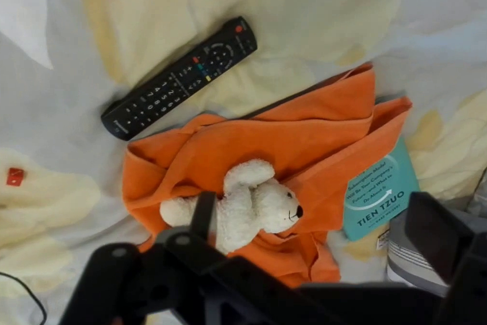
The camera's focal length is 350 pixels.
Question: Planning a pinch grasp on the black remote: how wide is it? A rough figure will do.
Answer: 5 cm or so.

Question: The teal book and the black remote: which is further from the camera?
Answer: Probably the teal book.

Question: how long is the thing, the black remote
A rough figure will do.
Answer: Around 22 cm, longest side.

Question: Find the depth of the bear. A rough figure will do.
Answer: 46 cm, roughly.

